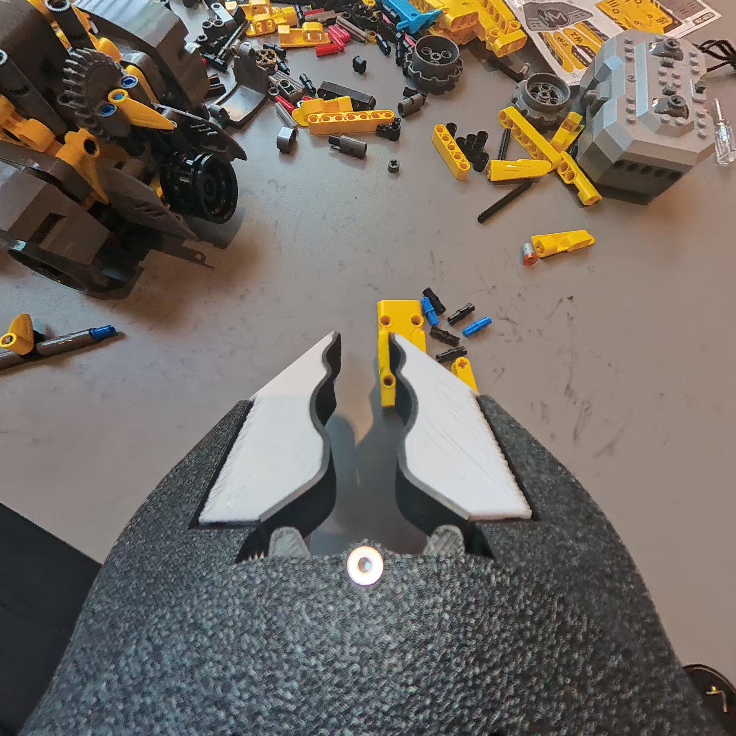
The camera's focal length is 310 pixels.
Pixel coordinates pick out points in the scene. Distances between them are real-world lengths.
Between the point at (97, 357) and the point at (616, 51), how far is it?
approximately 13.6 in
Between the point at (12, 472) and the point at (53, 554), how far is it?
approximately 4.9 in
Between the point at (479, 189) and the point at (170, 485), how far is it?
approximately 8.7 in
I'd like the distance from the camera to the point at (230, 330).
approximately 6.4 in
